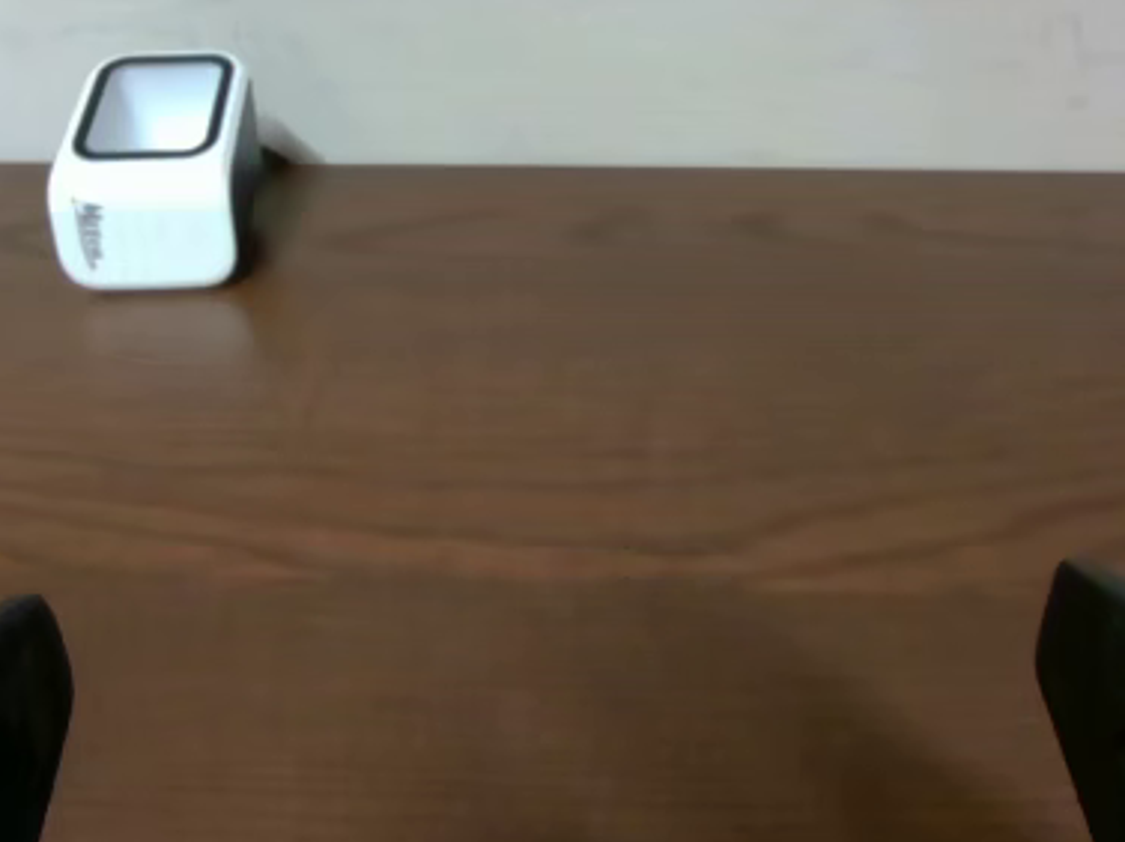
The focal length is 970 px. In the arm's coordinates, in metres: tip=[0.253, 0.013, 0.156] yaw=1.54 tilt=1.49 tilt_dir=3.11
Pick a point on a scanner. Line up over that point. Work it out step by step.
Scanner: at (147, 171)
Where the gripper would land: below the image
Offset right in the image ≈ -0.182 m
Offset up in the image ≈ 0.362 m
Image right, in the arm's axes = (cos(yaw), sin(yaw)) = (cos(1.54), sin(1.54)) = (0.031, 1.000)
Image up, in the arm's axes = (-sin(yaw), cos(yaw)) = (-1.000, 0.031)
Move = offset right · image right + offset up · image up = -0.182 · (0.031, 1.000) + 0.362 · (-1.000, 0.031) = (-0.368, -0.171) m
Target = tip + move = (0.253, 0.013) + (-0.368, -0.171) = (-0.115, -0.158) m
Distance to move = √((-0.368)² + (-0.171)²) = 0.406 m
Lined up to begin with (within 0.02 m)? 0.406 ≥ 0.02, so no
